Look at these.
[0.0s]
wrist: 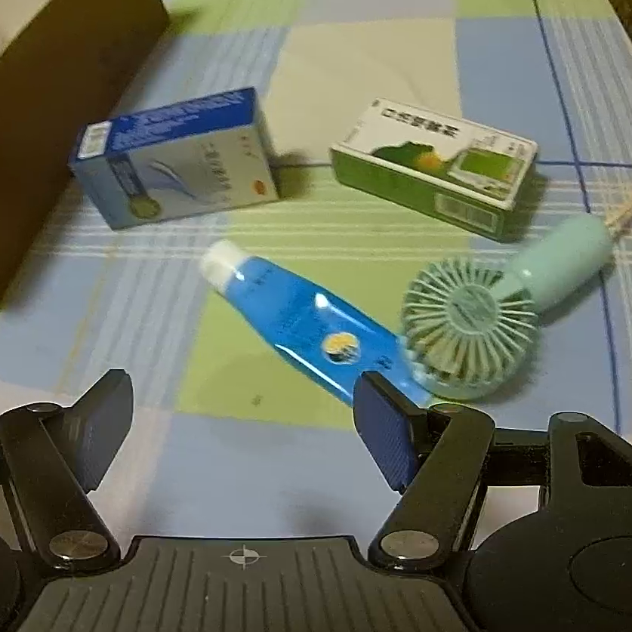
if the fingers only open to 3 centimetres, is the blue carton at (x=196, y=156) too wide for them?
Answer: Yes.
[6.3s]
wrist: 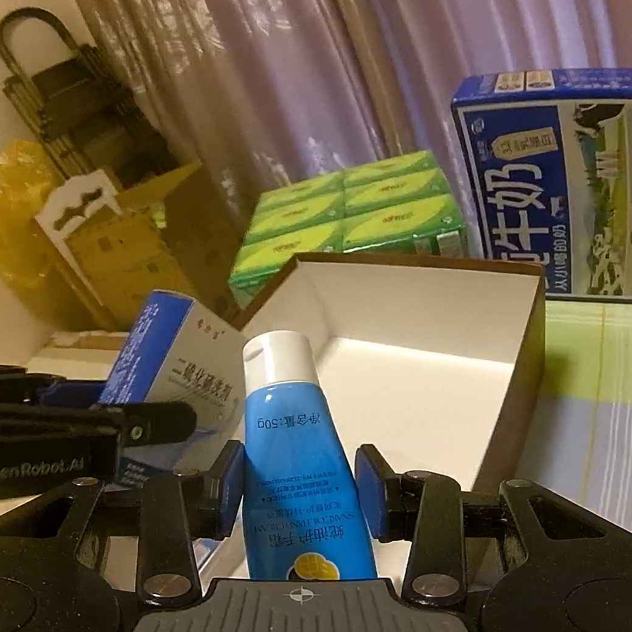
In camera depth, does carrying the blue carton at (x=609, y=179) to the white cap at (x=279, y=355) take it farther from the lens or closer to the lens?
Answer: Closer.
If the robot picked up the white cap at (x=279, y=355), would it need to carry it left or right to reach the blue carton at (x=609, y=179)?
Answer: Right.
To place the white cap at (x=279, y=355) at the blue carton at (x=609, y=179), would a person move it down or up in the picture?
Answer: Up.
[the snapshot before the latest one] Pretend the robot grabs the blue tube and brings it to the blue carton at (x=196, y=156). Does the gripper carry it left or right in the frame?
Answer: Left.
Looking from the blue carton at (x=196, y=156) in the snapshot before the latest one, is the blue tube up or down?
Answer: Down.
